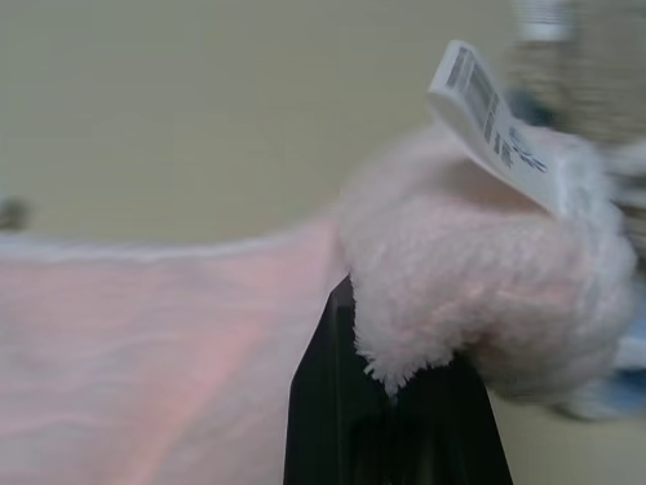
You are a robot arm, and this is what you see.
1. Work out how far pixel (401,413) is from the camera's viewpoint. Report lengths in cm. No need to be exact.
8cm
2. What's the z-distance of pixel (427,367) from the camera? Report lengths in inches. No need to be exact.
4in
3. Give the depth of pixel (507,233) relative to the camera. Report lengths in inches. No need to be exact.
4in
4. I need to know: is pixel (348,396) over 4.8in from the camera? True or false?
false
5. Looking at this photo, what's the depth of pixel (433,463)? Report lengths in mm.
83mm
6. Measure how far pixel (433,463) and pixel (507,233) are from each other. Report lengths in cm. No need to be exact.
5cm
